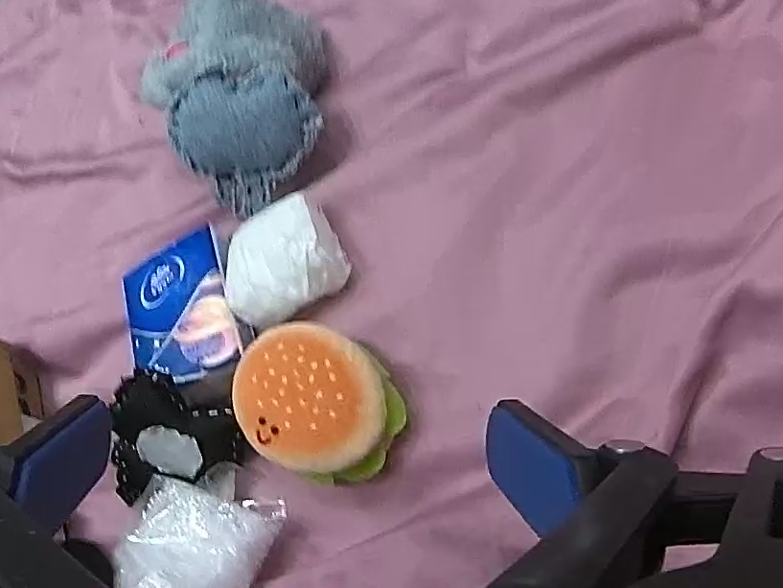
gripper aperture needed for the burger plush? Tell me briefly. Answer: Something like 6.1 cm.
